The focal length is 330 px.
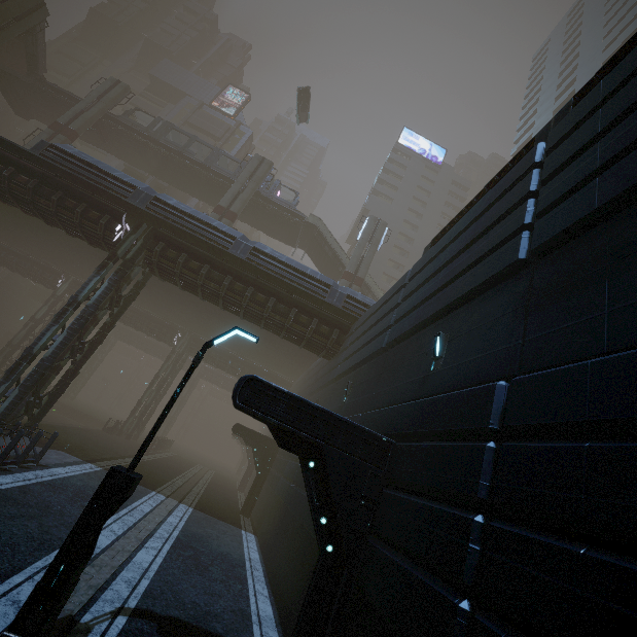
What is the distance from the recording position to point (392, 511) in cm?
599

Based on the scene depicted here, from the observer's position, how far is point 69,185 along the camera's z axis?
17687 mm

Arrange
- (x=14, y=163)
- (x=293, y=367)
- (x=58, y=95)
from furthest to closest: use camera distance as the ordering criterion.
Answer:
(x=58, y=95) → (x=293, y=367) → (x=14, y=163)

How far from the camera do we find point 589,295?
172 inches

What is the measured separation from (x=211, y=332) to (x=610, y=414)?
3298cm

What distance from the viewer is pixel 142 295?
31.6 meters

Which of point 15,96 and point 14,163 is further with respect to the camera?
point 15,96

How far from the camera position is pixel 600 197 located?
4709 millimetres

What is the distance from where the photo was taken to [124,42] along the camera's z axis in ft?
231

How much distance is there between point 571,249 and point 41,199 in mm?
23039

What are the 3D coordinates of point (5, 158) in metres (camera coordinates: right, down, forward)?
(-16.41, -8.37, 17.45)

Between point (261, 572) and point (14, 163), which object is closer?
point (261, 572)

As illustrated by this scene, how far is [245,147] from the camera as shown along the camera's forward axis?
182 feet

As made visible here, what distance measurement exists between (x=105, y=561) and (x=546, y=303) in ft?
36.7

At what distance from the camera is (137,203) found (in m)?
17.9

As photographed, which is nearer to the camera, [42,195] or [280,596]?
[280,596]

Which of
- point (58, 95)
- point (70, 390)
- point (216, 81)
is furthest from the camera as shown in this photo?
point (216, 81)

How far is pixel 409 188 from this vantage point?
59.8 m

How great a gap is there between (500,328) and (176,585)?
10081 mm

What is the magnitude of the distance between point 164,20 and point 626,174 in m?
98.3

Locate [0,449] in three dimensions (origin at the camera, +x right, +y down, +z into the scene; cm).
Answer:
(-1078, 443, 1130)

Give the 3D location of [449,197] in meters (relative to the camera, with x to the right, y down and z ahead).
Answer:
(24.62, -22.86, 61.65)

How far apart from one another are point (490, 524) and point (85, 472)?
17398 mm
